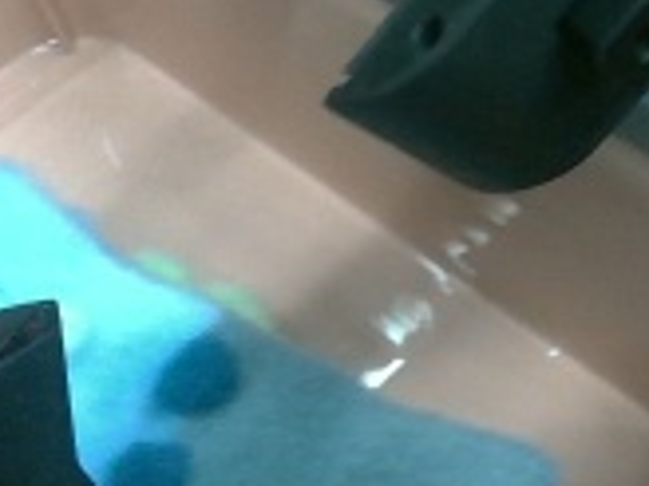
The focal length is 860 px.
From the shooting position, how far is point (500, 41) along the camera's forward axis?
71mm

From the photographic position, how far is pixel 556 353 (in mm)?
203

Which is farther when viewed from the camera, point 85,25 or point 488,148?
point 85,25

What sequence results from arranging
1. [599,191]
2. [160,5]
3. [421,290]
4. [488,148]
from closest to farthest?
[488,148] → [599,191] → [421,290] → [160,5]

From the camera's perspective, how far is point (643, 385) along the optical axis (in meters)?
0.187

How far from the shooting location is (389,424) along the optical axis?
13.6 centimetres

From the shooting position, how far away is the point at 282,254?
231 mm

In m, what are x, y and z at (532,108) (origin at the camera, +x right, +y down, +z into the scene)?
(0.019, -0.012, 0.076)

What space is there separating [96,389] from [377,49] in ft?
0.287

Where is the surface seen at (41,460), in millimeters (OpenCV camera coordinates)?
(-26, 20, 81)

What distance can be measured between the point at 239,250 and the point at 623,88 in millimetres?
164

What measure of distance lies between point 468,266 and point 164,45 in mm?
114

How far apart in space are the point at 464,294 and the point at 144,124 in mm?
110

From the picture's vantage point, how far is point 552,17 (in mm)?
71

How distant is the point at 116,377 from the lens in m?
0.142

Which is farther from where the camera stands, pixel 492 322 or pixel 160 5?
pixel 160 5

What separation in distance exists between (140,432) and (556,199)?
0.089 m

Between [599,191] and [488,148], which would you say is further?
[599,191]

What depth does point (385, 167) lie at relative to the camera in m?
0.215

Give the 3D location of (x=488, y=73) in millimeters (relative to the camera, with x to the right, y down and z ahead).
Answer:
(14, -14, 73)

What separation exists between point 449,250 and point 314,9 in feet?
0.222

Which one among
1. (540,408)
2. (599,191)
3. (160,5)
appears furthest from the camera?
(160,5)

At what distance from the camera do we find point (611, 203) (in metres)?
0.153
